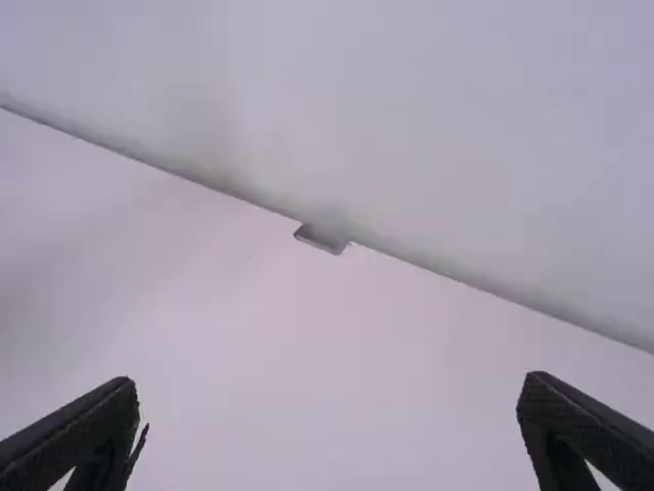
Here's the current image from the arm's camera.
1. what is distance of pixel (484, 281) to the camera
Its depth is about 46.1 centimeters.
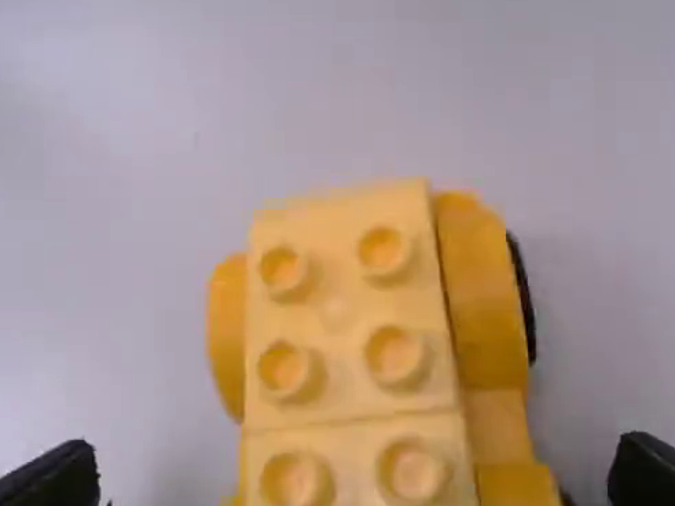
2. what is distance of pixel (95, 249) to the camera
Its depth is about 15.8 centimeters.
